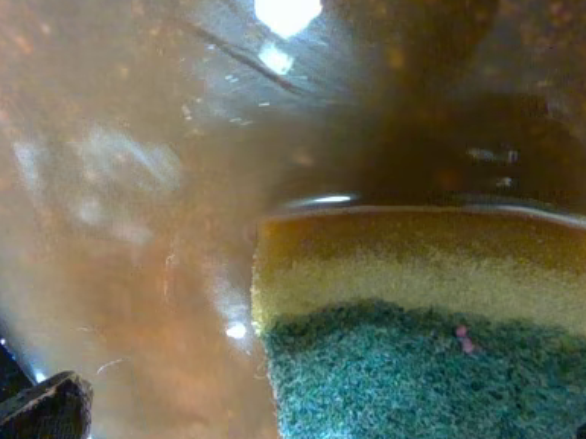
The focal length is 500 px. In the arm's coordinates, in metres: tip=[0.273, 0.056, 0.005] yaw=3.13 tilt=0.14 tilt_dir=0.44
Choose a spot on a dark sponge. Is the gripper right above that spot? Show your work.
Dark sponge: at (408, 410)
Spot straight below the gripper: (320, 400)
Error right in the picture ~ 0.016 m
Error up in the picture ~ 0.014 m (measured parallel to the ground, though from here the point appears below the landing spot)
Picture right, in the arm's axes = (cos(yaw), sin(yaw)) = (cos(3.13), sin(3.13)) = (-1.000, 0.012)
Picture up, in the arm's axes = (-sin(yaw), cos(yaw)) = (-0.012, -1.000)
Move = error right * picture right + error up * picture up = 0.016 * (-1.000, 0.012) + 0.014 * (-0.012, -1.000) = (-0.016, -0.014) m
Target = tip + move = (0.273, 0.056) + (-0.016, -0.014) = (0.257, 0.042) m
Length of the move = sqrt((-0.016)**2 + (-0.014)**2) = 0.021 m
Lined up (within 0.02 m)? 0.021 >= 0.02, so no
